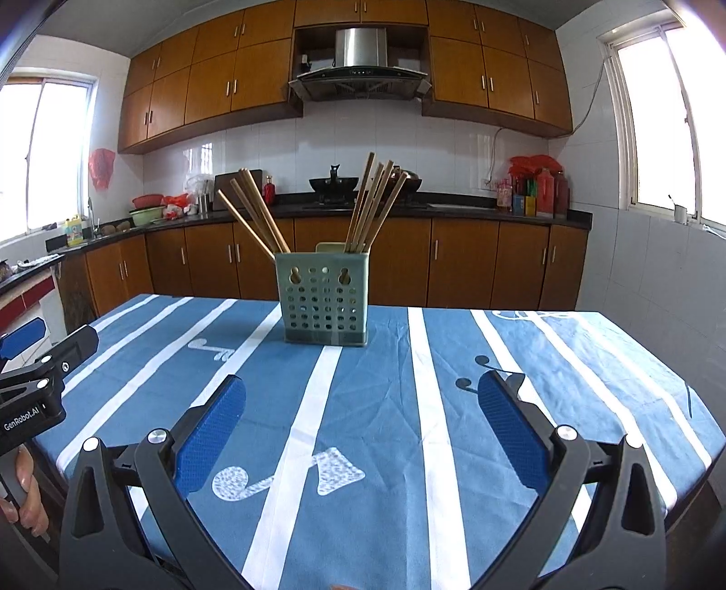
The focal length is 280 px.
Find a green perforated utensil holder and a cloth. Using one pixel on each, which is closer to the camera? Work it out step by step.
Green perforated utensil holder: at (321, 285), depth ≈ 37.8 cm
Cloth: at (359, 469), depth ≈ 20.9 cm
Comparison: 20.9 < 37.8
Closer: cloth
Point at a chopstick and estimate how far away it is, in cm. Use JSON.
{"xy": [349, 236], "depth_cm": 35.0}
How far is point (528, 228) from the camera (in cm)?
141.1
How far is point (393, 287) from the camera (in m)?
1.569
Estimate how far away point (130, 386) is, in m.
0.269
